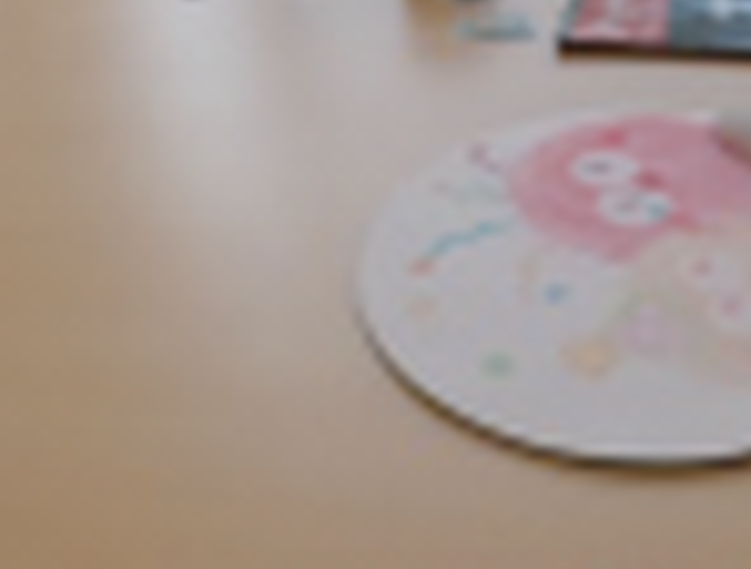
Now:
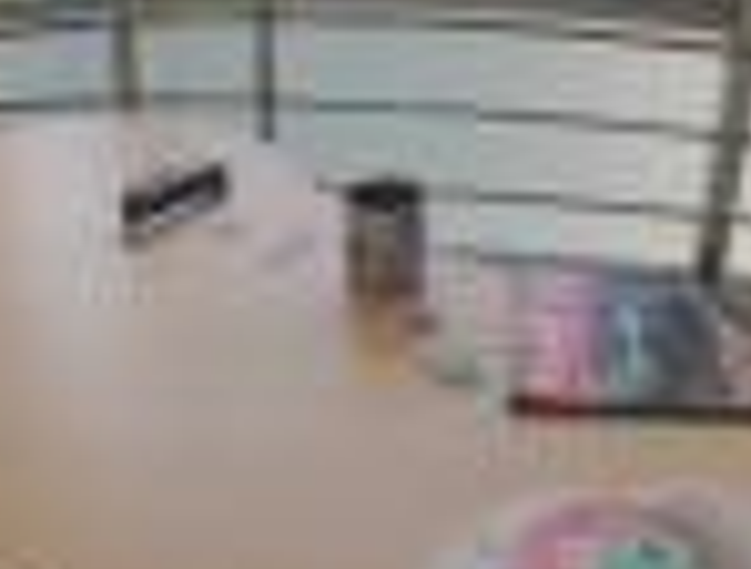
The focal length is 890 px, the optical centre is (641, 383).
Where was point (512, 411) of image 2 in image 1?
[562, 54]
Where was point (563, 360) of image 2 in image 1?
[631, 13]
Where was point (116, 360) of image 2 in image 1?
[135, 57]
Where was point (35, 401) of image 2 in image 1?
[42, 101]
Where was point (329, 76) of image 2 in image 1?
out of view
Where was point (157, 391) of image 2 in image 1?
[166, 72]
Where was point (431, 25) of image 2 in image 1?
out of view
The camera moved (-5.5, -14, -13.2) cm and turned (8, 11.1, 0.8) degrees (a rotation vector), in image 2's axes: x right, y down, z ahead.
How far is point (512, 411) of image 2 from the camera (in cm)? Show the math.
Match in image 1: (562, 54)
Lens distortion: too large to triangulate
Depth ≈ 63.1 cm
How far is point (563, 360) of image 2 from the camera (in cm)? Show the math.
Match in image 1: (631, 13)
Lens distortion: too large to triangulate
Depth ≈ 67.9 cm
